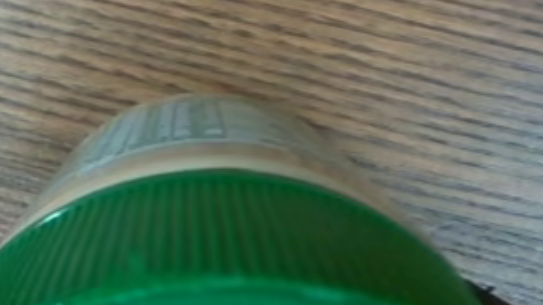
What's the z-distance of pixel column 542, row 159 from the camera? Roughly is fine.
0.14 metres
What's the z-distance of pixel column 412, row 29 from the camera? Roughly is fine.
0.13 metres
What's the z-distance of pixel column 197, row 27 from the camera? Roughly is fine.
0.12 metres
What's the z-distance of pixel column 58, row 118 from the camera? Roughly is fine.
0.12 metres
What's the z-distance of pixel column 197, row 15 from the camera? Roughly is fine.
0.12 metres
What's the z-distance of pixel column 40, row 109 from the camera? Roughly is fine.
0.12 metres
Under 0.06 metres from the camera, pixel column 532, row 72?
Nope
